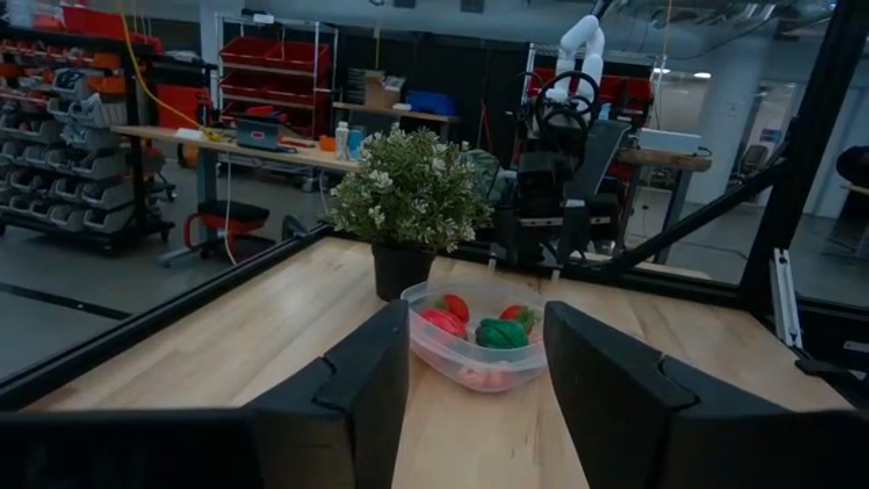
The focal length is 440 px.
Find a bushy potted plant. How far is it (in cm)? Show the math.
Location: (409, 203)
Endpoints: (356, 233), (472, 162)
Apparent span = sqrt((472 - 356)^2 + (233 - 162)^2) = 136 px
Actual span ≈ 16.7 cm
Depth = focal length * actual span / apparent span = 440 * 16.7 / 136 = 54.0 cm
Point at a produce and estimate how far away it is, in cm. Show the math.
Location: (503, 334)
Endpoints: (475, 334), (526, 334)
Apparent span = 526 - 475 = 51 px
Actual span ≈ 5.0 cm
Depth = focal length * actual span / apparent span = 440 * 5.0 / 51 = 43.1 cm
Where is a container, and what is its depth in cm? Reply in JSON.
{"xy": [490, 371], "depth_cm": 39.4}
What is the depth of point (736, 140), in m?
4.505
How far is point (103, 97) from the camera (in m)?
2.449
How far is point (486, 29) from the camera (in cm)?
456.8
